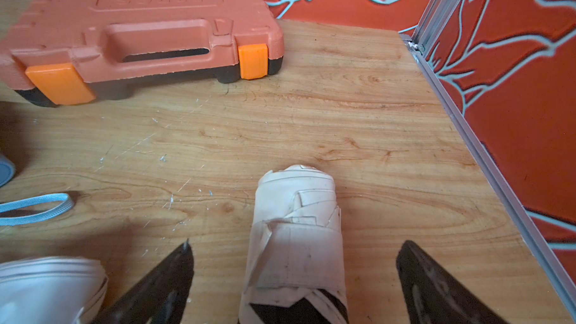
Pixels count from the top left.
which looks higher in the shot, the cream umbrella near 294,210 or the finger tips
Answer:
the cream umbrella near 294,210
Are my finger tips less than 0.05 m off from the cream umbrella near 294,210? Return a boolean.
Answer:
true
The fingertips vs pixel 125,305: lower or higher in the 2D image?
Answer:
higher
